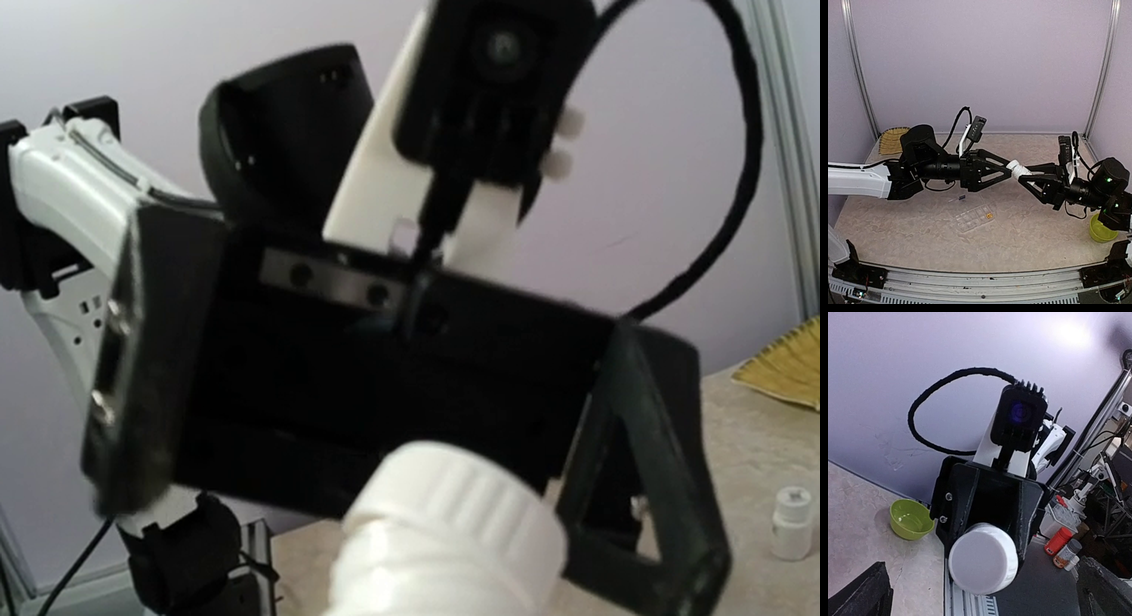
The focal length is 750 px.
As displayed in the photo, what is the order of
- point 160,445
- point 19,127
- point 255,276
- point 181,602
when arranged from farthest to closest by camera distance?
point 181,602 → point 19,127 → point 255,276 → point 160,445

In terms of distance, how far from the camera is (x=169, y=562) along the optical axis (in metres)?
0.522

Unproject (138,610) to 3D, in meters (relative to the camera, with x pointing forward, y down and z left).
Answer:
(0.692, 0.298, 0.269)

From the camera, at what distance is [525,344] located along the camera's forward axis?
0.182 meters

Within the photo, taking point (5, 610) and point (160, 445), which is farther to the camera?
point (5, 610)

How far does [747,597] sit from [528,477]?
0.397 meters

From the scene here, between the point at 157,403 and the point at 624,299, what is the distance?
0.806 metres

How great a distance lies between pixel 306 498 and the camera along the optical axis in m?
0.183

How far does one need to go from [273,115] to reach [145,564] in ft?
1.347

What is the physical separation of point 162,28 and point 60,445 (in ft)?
1.440

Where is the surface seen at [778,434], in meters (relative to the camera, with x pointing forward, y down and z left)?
(0.684, 0.123, -0.357)

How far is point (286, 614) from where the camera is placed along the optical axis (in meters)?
0.636

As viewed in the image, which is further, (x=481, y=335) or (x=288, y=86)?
(x=288, y=86)

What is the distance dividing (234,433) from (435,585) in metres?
0.104

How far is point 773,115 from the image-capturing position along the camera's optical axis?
85.5 cm

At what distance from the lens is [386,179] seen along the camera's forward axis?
19.4 centimetres

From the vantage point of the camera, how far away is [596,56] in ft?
2.613

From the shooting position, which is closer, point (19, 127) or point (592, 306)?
point (19, 127)

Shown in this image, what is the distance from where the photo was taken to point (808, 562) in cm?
50.5

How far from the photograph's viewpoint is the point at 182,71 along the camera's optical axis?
70.5 cm

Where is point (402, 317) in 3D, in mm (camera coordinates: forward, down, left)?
(188, 2, 2)

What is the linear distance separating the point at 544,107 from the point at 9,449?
0.758 meters

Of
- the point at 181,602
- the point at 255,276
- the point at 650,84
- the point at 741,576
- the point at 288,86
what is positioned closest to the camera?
the point at 255,276
